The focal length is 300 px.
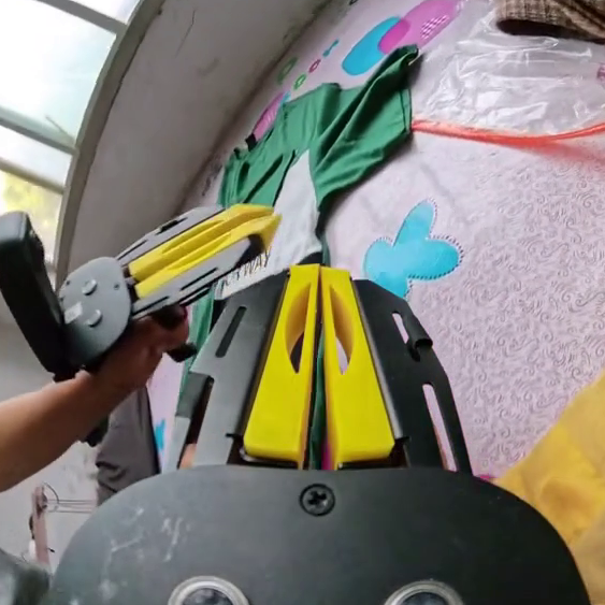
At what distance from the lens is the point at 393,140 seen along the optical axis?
0.265m

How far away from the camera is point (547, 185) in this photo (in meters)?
0.153

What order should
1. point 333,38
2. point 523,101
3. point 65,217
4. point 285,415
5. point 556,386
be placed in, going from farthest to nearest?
point 65,217 → point 333,38 → point 523,101 → point 556,386 → point 285,415

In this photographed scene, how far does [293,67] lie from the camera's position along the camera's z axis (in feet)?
1.937

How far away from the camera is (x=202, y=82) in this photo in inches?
28.27

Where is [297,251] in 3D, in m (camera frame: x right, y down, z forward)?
(-0.007, -0.060, 0.358)

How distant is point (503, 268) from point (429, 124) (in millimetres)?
167

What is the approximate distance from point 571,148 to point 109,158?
1.164 meters

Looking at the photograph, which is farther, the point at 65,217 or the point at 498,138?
the point at 65,217

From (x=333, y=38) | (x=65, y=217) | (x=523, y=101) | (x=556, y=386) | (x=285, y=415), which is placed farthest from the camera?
(x=65, y=217)

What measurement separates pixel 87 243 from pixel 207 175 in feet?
2.280

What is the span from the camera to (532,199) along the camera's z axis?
161mm

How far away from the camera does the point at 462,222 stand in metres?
0.203

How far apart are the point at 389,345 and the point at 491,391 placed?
13.2cm

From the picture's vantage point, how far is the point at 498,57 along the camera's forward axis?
0.611 ft

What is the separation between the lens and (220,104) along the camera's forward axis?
79.3cm

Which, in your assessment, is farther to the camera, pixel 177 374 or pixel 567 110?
pixel 177 374

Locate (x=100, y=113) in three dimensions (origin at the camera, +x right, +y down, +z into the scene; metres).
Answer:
(-0.640, -0.556, 0.695)

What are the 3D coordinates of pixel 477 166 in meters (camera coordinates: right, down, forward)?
(0.139, -0.105, 0.198)

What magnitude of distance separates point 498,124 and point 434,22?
0.232 m

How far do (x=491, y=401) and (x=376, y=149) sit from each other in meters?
0.253

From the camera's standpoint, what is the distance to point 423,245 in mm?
226

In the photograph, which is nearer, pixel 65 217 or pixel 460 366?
pixel 460 366
